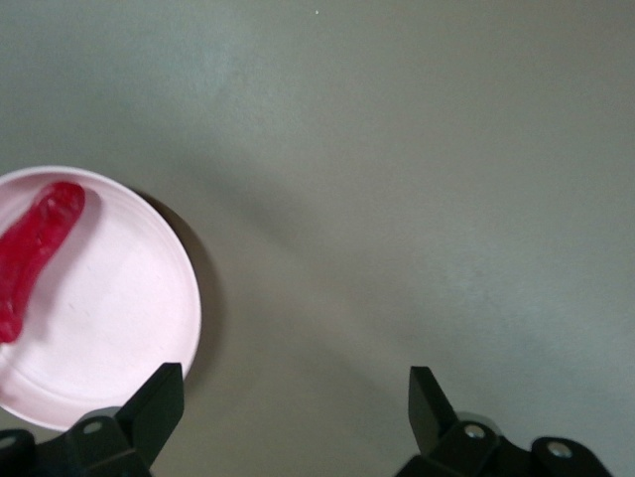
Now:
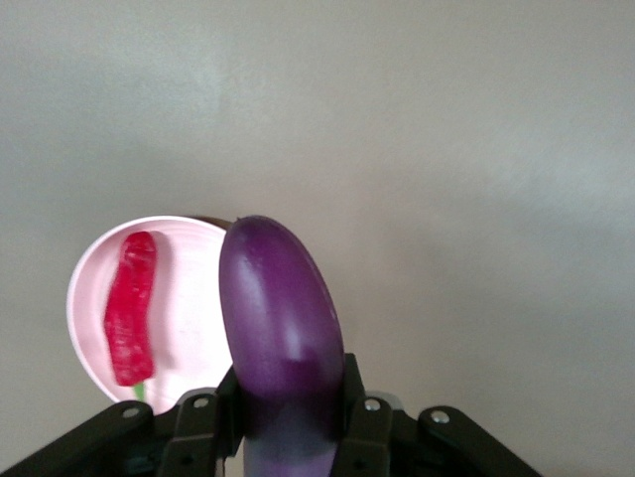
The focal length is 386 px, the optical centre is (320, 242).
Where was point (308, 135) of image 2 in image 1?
[292, 163]
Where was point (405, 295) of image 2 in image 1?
[322, 360]
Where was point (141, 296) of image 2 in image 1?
[41, 251]
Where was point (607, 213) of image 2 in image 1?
[538, 356]
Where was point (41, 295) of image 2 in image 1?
out of view
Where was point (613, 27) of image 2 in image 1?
[600, 192]
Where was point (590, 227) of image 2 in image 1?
[519, 363]
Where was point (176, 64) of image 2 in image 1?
[191, 35]
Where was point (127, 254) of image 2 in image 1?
[46, 200]
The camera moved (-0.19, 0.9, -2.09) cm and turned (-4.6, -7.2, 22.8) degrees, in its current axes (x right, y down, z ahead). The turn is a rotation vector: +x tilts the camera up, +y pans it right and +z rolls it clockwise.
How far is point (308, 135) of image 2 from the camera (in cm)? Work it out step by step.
Same point in image 1: (292, 163)
Lens distortion: small
With the camera's turn undone = (292, 163) rotated by (4.6, 7.2, -22.8) degrees = (304, 139)
Disparity in x = 304 - 308 = -4 px, too small to triangulate
Depth ≈ 29.9 cm
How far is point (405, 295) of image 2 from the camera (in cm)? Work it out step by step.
Same point in image 1: (322, 360)
Lens distortion: small
With the camera's turn undone = (322, 360) rotated by (4.6, 7.2, -22.8) degrees = (409, 310)
Disparity in y = 310 - 295 = 15 px
Pixels from centre = 310 - 242 = 68 px
Depth = (focal length · move down - pixels from centre · move ahead) / disparity = (386 · 0.9 - 68 · (-2.09)) / 15 = (347.4 - (-142.12)) / 15 = 489.52 / 15 = 32.6 cm
